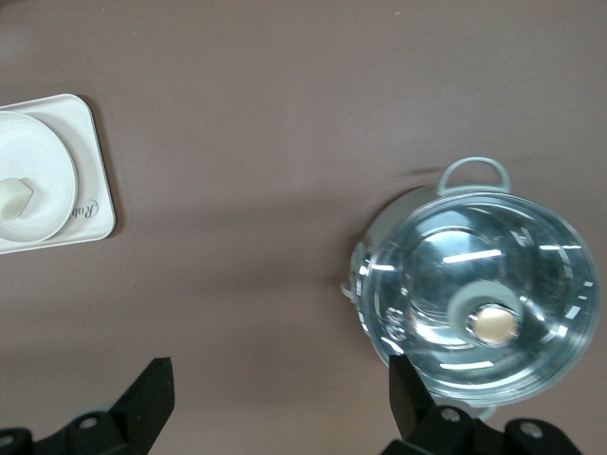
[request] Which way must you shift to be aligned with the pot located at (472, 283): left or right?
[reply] right
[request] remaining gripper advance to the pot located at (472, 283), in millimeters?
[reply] 198 mm
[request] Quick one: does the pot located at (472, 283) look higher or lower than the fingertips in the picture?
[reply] higher
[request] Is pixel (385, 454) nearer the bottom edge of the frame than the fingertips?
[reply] yes
